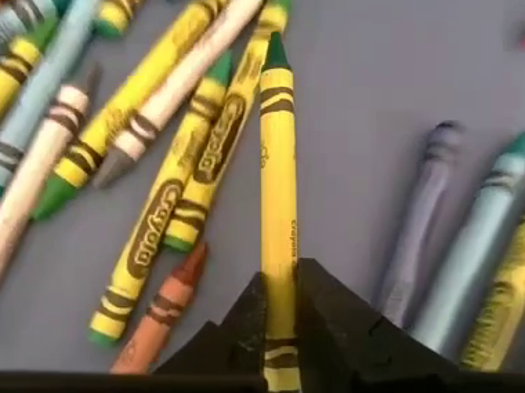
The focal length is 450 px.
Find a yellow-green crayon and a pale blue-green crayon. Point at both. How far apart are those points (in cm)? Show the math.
Yellow-green crayon: at (130, 272), depth ≈ 11.9 cm
Pale blue-green crayon: at (456, 280), depth ≈ 12.2 cm
Difference in the image plane ≈ 8.9 cm
Depth difference = 12.2 − 11.9 = 0.3 cm
Distance = √(difference in the image plane² + depth difference²) = √(8.9² + 0.3²) = 8.9 cm
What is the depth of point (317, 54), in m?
0.142
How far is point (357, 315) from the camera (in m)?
0.076
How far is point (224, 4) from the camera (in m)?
0.139
